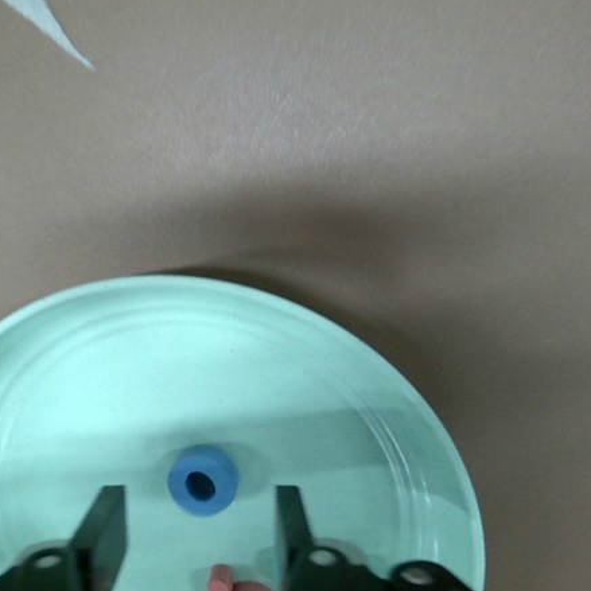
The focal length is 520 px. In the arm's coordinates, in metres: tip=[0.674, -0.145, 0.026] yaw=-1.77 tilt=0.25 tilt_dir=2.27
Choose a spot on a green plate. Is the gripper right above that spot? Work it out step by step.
Green plate: at (39, 364)
Spot straight below the gripper: (210, 478)
Gap right in the image ≈ -0.058 m
Gap up in the image ≈ 0.041 m
Image right, in the arm's axes = (cos(yaw), sin(yaw)) = (cos(-1.77), sin(-1.77)) = (-0.198, -0.980)
Image up, in the arm's axes = (-sin(yaw), cos(yaw)) = (0.980, -0.198)
Move = gap right * image right + gap up * image up = -0.058 * (-0.198, -0.980) + 0.041 * (0.980, -0.198) = (0.052, 0.049) m
Target = tip + move = (0.674, -0.145) + (0.052, 0.049) = (0.726, -0.096) m
Length of the move = sqrt(0.052^2 + 0.049^2) = 0.071 m
Lined up (within 0.02 m)? 0.071 >= 0.02, so no
